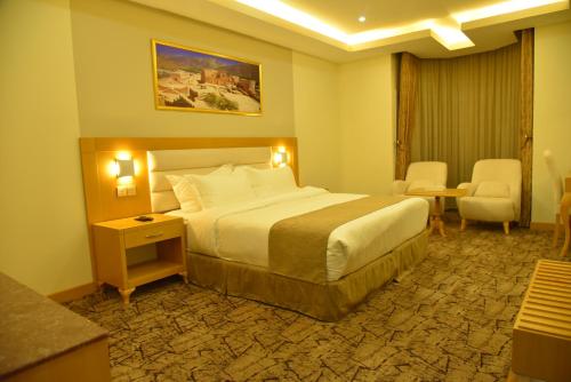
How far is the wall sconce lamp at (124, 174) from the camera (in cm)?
349.6
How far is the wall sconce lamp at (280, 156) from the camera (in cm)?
531.2
